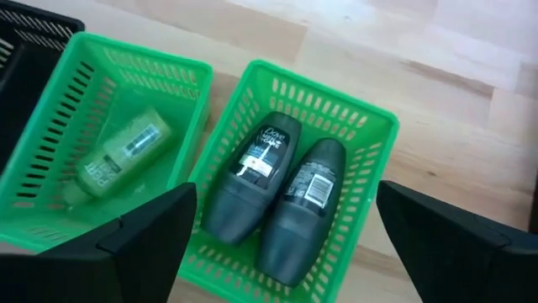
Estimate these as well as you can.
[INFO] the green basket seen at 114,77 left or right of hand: left
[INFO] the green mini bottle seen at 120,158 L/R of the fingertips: left
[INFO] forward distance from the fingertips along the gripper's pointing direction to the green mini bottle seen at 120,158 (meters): 0.10
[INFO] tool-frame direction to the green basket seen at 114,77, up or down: up
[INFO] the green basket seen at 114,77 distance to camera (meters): 0.24
